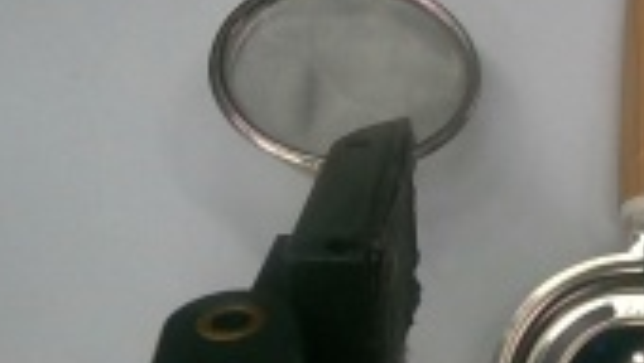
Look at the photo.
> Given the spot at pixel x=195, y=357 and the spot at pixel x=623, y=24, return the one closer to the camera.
The spot at pixel x=195, y=357.
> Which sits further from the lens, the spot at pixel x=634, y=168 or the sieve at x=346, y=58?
The sieve at x=346, y=58.
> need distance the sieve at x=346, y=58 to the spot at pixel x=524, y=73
53 mm.
